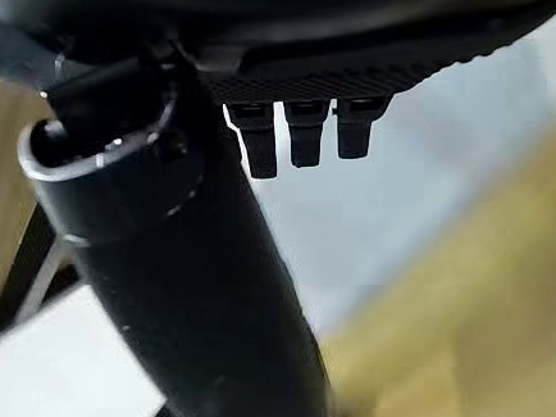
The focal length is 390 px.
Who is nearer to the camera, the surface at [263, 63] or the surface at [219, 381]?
The surface at [263, 63], by the look of it.
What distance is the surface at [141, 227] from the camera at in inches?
Roughly 2.3 in from the viewpoint.
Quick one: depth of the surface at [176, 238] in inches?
Maybe 2.4 in.
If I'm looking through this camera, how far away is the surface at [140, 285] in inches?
Somewhere near 2.5 in.
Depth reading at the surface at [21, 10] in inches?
2.0 in, roughly.
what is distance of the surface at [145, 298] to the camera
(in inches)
It's roughly 2.6 in from the lens.
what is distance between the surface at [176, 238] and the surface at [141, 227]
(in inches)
0.2 in or so.
